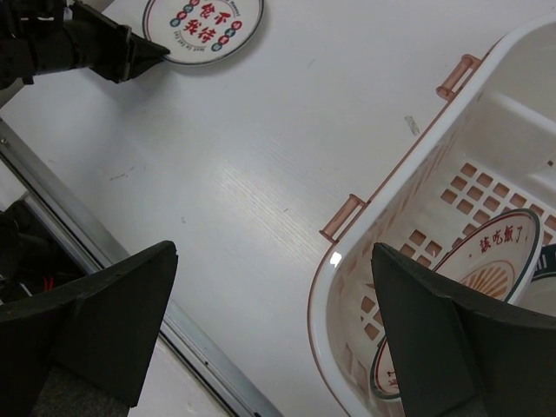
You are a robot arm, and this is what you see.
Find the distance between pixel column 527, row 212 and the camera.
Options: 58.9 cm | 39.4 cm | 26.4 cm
26.4 cm
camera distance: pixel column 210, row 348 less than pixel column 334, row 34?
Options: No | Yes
Yes
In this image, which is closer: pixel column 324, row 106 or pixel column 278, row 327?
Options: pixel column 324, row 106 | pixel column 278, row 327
pixel column 278, row 327
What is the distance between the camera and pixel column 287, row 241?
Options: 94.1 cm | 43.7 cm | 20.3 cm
43.7 cm
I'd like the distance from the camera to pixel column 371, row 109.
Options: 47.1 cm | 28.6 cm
47.1 cm
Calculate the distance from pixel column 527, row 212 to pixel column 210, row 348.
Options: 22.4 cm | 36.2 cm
36.2 cm
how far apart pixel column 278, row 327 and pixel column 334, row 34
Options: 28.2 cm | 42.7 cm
42.7 cm
